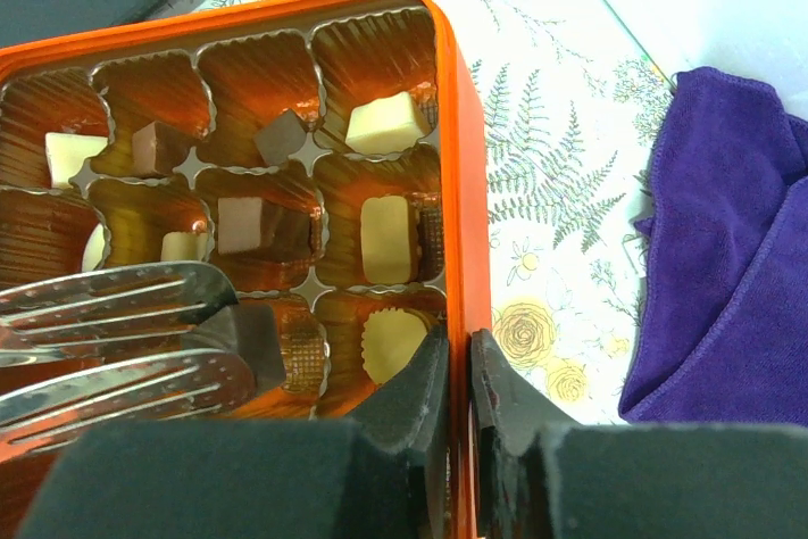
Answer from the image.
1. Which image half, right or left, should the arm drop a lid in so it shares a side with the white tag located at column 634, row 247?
Right
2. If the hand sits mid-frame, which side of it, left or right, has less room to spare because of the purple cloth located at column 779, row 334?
Right
